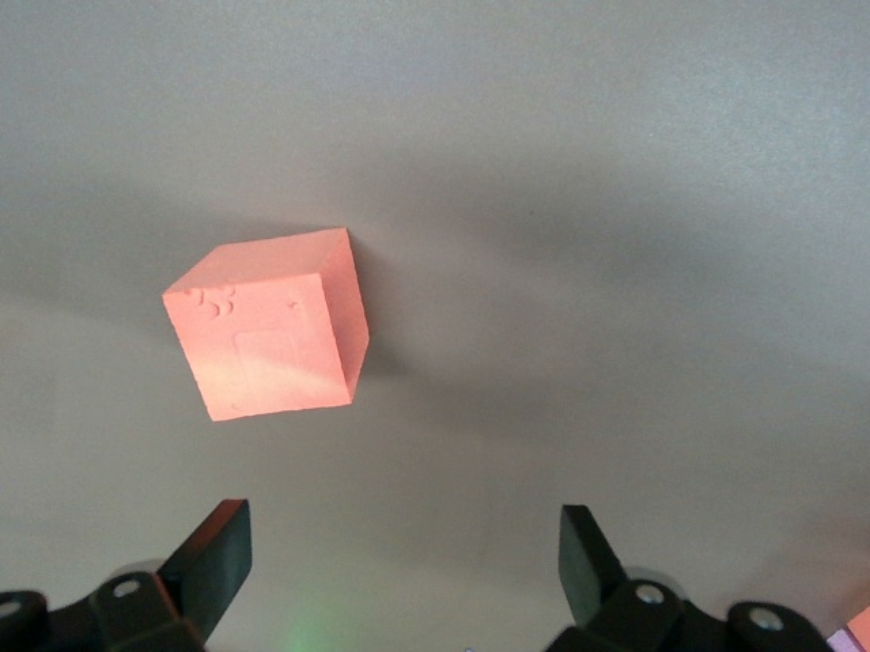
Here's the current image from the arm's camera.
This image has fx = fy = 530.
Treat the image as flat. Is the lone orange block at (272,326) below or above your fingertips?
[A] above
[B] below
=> [A]
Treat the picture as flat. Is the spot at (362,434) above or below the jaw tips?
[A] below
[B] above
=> [B]
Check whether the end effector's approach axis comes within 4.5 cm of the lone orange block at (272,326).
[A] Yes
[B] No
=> [B]
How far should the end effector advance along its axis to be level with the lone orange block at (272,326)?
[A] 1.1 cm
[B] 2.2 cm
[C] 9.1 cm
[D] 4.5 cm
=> [D]
